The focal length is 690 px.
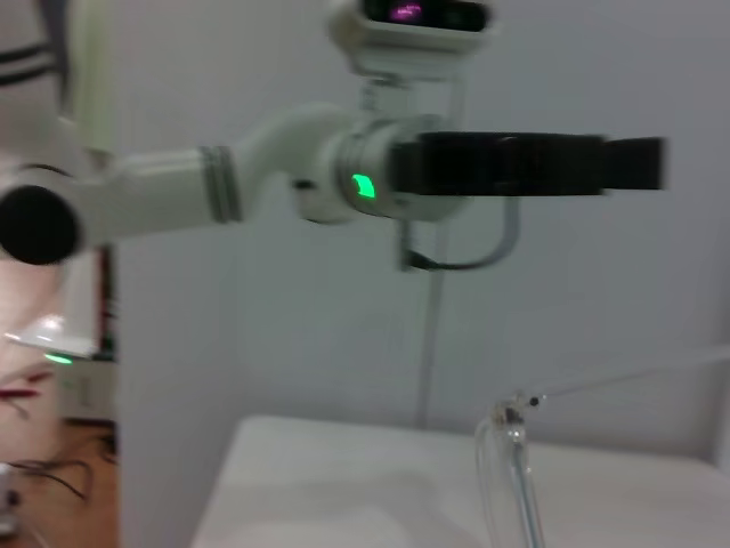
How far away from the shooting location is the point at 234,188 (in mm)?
496

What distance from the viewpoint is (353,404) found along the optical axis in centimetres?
83.6

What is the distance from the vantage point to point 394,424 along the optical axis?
843mm

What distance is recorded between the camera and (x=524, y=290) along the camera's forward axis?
31.71 inches

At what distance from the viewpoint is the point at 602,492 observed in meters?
0.765

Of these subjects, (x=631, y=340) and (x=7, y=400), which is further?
(x=7, y=400)

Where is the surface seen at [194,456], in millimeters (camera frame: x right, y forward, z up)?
(-217, 845, -218)

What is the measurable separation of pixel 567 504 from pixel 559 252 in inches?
10.78

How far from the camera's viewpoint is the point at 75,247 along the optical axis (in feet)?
1.538

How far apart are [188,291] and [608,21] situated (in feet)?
1.785

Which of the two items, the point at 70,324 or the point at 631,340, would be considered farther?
the point at 70,324

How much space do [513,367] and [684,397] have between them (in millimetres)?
214

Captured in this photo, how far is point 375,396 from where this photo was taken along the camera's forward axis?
32.84 inches

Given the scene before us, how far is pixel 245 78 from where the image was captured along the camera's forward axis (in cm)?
73.8

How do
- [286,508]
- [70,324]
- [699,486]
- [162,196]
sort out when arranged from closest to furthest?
[162,196], [286,508], [699,486], [70,324]

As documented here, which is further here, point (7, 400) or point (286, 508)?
point (7, 400)

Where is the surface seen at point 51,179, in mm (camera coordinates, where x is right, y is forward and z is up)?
(-212, 461, 64)

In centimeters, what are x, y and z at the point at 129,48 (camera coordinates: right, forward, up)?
(-25.3, 72.4, 23.6)

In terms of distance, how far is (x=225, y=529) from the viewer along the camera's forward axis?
2.057 ft

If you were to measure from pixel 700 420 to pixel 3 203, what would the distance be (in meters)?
0.786

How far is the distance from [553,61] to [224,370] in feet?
1.667

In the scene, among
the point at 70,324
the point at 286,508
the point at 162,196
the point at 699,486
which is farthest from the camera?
the point at 70,324

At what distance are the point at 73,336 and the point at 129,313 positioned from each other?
1.083 m
